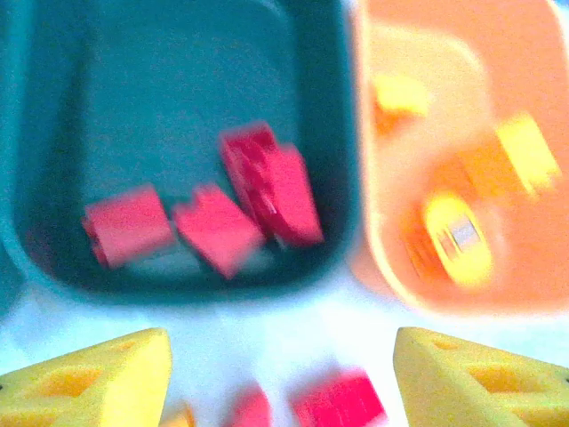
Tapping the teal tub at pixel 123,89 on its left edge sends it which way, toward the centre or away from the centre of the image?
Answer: toward the centre
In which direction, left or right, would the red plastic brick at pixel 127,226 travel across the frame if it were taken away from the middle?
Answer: left
